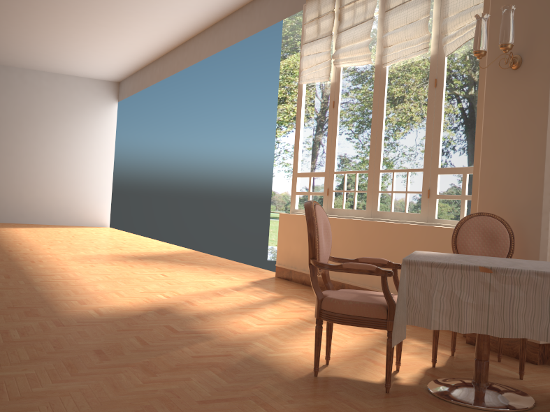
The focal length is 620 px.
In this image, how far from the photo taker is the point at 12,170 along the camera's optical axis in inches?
620

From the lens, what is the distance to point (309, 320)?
4.89 metres

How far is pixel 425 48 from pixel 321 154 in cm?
197

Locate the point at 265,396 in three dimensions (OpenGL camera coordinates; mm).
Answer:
(-46, -883, -2873)

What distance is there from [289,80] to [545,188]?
10491 millimetres

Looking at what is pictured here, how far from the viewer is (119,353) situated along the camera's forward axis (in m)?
3.47

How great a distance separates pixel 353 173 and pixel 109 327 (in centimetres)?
338

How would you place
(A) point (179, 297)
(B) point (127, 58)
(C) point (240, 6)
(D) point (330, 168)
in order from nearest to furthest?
(A) point (179, 297) < (D) point (330, 168) < (C) point (240, 6) < (B) point (127, 58)

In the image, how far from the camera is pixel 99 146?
54.9ft

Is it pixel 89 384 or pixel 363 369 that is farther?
pixel 363 369

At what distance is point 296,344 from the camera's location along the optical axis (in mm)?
4012

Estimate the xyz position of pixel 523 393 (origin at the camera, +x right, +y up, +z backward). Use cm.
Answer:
(126, -95, -318)

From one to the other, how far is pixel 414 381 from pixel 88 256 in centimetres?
635

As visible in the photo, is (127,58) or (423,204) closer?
(423,204)

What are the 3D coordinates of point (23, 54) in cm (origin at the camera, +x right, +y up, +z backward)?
(-580, 350, -1412)

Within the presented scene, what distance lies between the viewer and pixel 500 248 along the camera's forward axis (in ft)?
13.0

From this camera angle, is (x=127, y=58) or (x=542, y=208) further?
(x=127, y=58)

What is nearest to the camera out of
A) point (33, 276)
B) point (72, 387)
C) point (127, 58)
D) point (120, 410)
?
point (120, 410)

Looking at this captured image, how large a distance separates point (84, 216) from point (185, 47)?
658 cm

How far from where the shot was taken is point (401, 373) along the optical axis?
136 inches

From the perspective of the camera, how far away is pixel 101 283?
20.1 feet

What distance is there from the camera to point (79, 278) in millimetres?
6419

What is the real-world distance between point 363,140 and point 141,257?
4.13m
